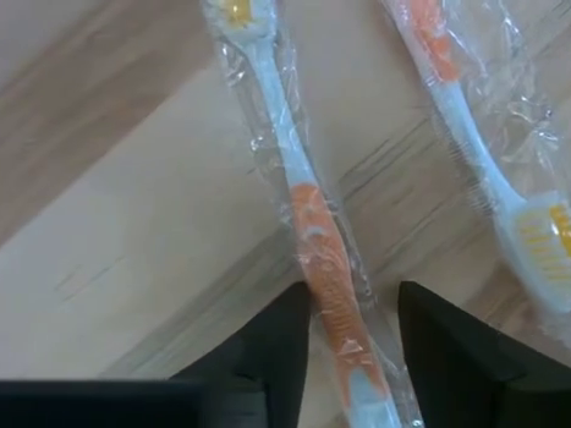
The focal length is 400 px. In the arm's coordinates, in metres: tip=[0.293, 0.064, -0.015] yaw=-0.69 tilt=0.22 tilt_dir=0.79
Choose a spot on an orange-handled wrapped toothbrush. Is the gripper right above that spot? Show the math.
Orange-handled wrapped toothbrush: pixel (316, 232)
Spot straight below the gripper: (360, 293)
Offset right in the picture ~ -0.012 m
Offset up in the picture ~ 0.018 m
Picture right, in the arm's axes = (cos(yaw), sin(yaw)) = (cos(-0.69), sin(-0.69)) = (0.771, -0.637)
Picture up, in the arm's axes = (-sin(yaw), cos(yaw)) = (0.637, 0.771)
Move = offset right * picture right + offset up * picture up = -0.012 * (0.771, -0.637) + 0.018 * (0.637, 0.771) = (0.002, 0.022) m
Goal = tip + move = (0.293, 0.064) + (0.002, 0.022) = (0.295, 0.086) m
Length of the move = sqrt(0.002**2 + 0.022**2) = 0.022 m
Lined up (within 0.02 m)? 0.022 >= 0.02, so no
